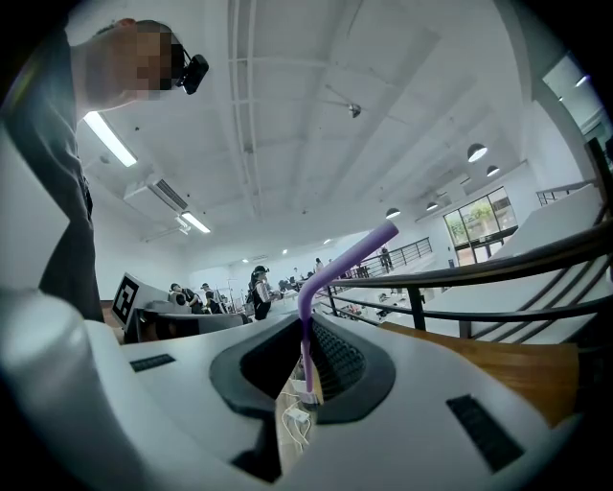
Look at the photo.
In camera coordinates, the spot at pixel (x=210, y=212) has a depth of 367 cm.
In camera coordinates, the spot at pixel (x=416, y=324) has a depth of 69 cm.
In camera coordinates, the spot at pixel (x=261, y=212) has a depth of 468 cm.
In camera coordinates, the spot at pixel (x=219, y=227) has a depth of 468 cm.
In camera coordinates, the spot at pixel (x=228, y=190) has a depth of 320 cm.
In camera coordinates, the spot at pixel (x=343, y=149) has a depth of 313 cm.
